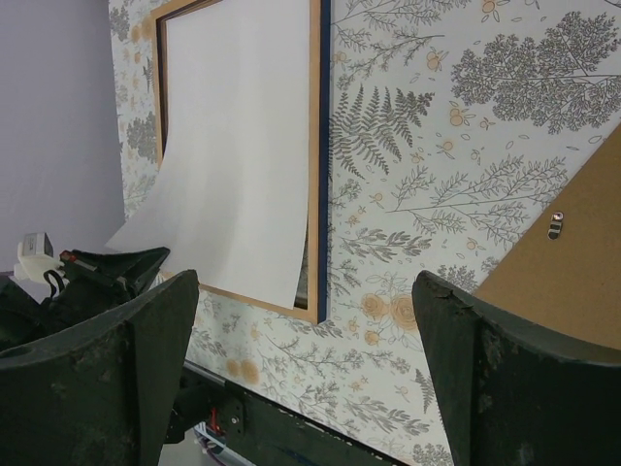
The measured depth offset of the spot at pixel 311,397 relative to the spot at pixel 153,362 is 40.1 centimeters.
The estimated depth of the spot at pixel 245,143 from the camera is 52.7 centimeters.
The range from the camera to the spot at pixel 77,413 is 7.2 centimeters.
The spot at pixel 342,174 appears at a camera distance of 43.7 centimeters.
